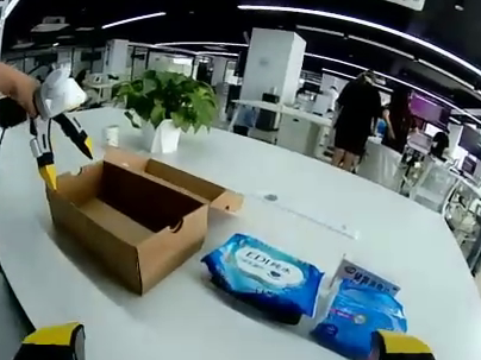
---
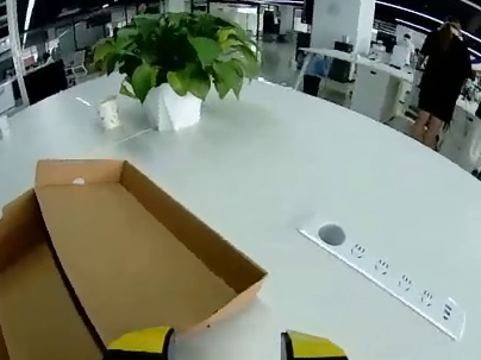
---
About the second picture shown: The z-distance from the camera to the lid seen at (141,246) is 0.260 m.
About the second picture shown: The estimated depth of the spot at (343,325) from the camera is 0.228 m.
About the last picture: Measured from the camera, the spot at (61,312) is 0.211 m away.
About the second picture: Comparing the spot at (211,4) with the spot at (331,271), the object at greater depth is the spot at (211,4).
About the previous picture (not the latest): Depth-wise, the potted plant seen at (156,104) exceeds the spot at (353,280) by 0.425 m.
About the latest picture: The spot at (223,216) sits 0.363 m from the camera.
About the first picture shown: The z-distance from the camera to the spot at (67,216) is 0.356 m.
